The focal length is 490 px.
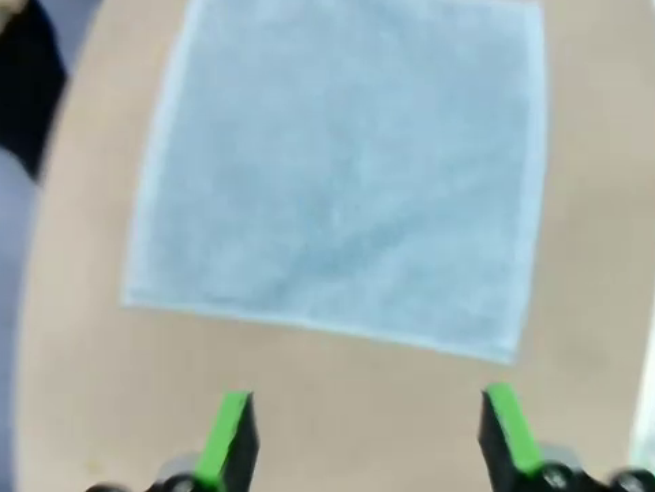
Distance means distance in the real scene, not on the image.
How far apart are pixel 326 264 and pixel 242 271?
0.07 m

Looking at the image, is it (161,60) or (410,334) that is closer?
(410,334)

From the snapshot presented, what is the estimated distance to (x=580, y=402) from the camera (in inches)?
14.86

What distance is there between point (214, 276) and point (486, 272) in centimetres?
22.9

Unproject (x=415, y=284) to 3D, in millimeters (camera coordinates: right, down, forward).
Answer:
(72, 32, 401)

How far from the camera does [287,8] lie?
1.451 feet

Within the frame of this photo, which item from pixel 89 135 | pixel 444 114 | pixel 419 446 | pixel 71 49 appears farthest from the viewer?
pixel 71 49

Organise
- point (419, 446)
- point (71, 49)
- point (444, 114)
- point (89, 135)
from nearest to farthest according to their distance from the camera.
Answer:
point (419, 446) < point (444, 114) < point (89, 135) < point (71, 49)

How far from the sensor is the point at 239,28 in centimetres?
44.4

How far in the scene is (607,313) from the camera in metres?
0.38

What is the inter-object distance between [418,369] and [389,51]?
0.28 m

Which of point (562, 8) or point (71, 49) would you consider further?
point (71, 49)

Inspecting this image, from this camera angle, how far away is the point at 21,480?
1.370 feet

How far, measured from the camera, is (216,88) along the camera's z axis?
43.7 cm

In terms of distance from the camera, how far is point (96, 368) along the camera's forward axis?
0.42 metres

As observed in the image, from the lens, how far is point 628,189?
39.3 cm

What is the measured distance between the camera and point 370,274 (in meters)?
0.41

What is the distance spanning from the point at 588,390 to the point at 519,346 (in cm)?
7.9

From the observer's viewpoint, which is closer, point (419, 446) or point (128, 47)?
point (419, 446)

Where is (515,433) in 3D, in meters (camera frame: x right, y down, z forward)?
(0.045, 0.046, 0.109)

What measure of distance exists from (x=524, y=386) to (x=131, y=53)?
48.7 centimetres

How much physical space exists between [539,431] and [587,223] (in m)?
0.19

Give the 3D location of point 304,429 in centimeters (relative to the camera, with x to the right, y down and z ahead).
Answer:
(-2.1, 15.4, 39.7)
